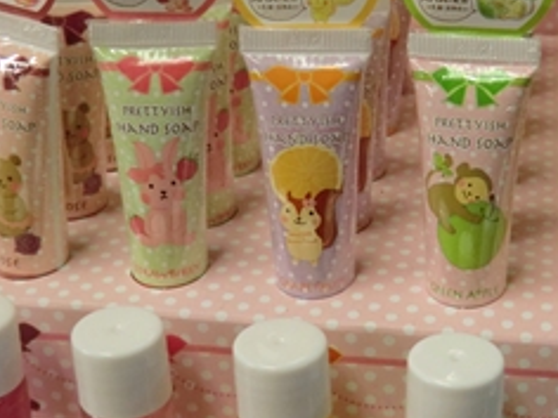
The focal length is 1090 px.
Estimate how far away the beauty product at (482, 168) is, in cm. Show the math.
Edge pixels: (475, 34), (458, 307)
Actual size ≈ 8.4 cm
Apparent size = √((475 − 458)² + (307 − 34)²) = 274 px
Distance from the camera = focal length × actual size ÷ apparent size = 1090 × 8.4 ÷ 274 = 33.4 cm
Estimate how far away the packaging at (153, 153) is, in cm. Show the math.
Edge pixels: (153, 22), (148, 287)
Actual size ≈ 8.1 cm
Apparent size = √((153 − 148)² + (287 − 22)²) = 265 px
Distance from the camera = focal length × actual size ÷ apparent size = 1090 × 8.1 ÷ 265 = 33.3 cm
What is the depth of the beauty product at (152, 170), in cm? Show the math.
Edge pixels: (154, 21), (149, 288)
Actual size ≈ 8.1 cm
Apparent size = √((154 − 149)² + (288 − 21)²) = 267 px
Distance from the camera = focal length × actual size ÷ apparent size = 1090 × 8.1 ÷ 267 = 33.1 cm
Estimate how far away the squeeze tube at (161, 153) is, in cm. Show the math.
Edge pixels: (154, 21), (149, 288)
Actual size ≈ 8.1 cm
Apparent size = √((154 − 149)² + (288 − 21)²) = 267 px
Distance from the camera = focal length × actual size ÷ apparent size = 1090 × 8.1 ÷ 267 = 33.1 cm
